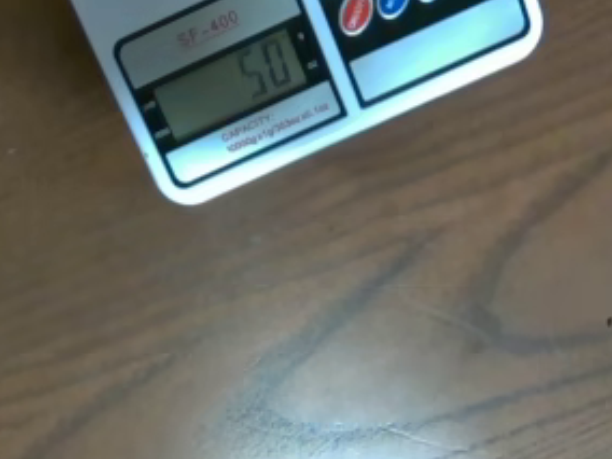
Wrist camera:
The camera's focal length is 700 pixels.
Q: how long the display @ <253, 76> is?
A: About 5.1cm
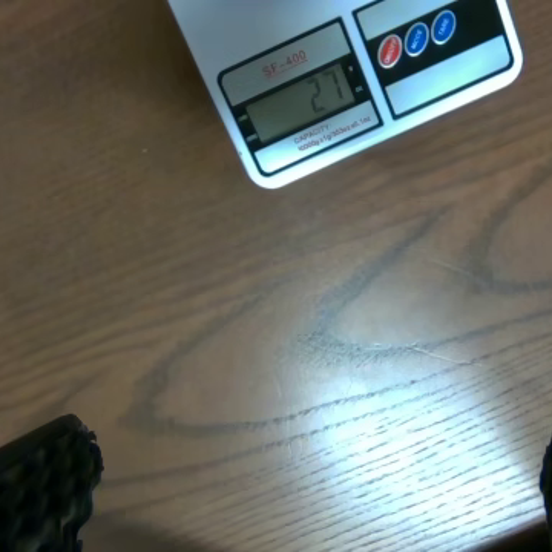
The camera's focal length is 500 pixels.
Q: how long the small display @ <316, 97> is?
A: About 5.0cm
